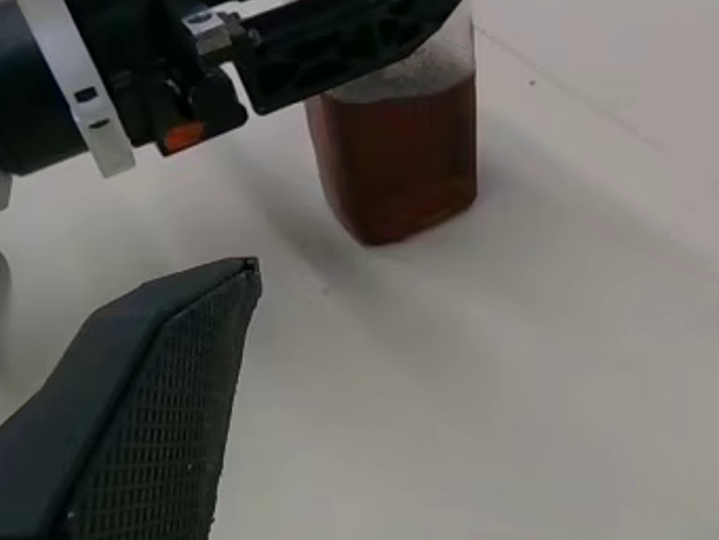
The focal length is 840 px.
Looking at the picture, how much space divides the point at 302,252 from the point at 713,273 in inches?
5.91

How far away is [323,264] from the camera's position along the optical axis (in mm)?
309

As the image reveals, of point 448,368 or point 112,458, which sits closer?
point 112,458

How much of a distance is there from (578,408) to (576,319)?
0.118 feet

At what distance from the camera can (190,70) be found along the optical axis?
0.244 metres

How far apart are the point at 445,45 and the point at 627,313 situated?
109 mm

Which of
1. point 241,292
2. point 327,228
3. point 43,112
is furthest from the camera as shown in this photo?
point 327,228

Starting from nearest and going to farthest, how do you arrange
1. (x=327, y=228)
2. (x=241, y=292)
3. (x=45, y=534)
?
(x=45, y=534), (x=241, y=292), (x=327, y=228)

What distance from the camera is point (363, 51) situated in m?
0.250

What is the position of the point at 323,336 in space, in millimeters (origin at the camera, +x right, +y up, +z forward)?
(-11, -22, 285)

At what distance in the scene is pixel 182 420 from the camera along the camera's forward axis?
81 millimetres

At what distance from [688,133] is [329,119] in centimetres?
16.0

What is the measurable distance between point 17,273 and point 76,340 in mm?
266

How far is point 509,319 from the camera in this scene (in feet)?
0.917

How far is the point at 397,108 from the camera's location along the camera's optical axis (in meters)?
0.279

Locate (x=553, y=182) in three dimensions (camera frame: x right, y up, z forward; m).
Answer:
(0.079, 0.035, 0.327)

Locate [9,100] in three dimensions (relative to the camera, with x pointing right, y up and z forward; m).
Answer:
(-0.097, 0.048, 0.241)

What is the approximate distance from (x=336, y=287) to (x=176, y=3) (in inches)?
4.44

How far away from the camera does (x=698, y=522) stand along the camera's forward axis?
0.220 m

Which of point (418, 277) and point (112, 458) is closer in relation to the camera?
point (112, 458)

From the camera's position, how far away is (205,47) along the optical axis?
0.733 feet

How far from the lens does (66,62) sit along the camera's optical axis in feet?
0.760

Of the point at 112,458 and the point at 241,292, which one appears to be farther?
the point at 241,292
